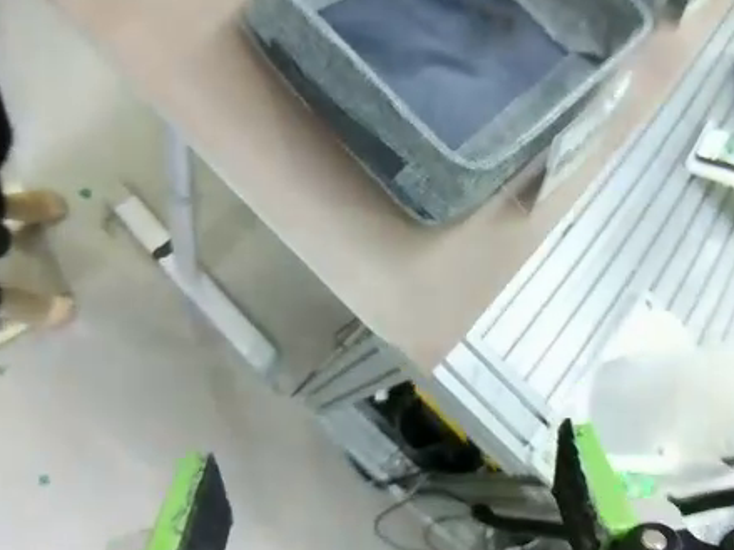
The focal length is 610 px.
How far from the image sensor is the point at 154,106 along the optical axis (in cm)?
40.3

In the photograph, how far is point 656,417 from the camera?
0.498 metres

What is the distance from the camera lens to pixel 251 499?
3.829 feet

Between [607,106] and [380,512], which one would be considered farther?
[380,512]

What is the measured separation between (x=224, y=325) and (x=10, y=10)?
3.447 ft

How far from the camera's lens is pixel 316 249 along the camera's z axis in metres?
0.405

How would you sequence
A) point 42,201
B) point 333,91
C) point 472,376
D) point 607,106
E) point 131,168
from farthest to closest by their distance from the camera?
1. point 131,168
2. point 42,201
3. point 472,376
4. point 607,106
5. point 333,91

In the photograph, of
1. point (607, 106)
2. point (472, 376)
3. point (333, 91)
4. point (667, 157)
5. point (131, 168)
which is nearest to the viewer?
point (333, 91)

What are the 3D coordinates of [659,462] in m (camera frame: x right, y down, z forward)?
(0.261, 0.165, 0.479)

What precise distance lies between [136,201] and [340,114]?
977 mm

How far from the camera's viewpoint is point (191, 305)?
49.20 inches

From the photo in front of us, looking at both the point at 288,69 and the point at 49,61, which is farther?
the point at 49,61

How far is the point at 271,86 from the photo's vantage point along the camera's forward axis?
0.432m

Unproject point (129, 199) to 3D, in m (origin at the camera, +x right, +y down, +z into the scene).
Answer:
(-0.524, -0.169, 1.266)

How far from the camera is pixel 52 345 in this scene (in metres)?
1.146

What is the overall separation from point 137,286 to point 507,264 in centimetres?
98.4

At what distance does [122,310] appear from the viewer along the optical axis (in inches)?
47.56

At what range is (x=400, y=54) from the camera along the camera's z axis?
46.3 centimetres

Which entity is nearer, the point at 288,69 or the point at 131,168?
the point at 288,69

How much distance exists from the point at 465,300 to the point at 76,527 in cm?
103.2

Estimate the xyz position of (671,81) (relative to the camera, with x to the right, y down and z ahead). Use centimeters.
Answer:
(32.1, -20.6, 56.3)

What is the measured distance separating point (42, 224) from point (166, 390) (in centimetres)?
46.1

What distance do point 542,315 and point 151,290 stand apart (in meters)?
0.902
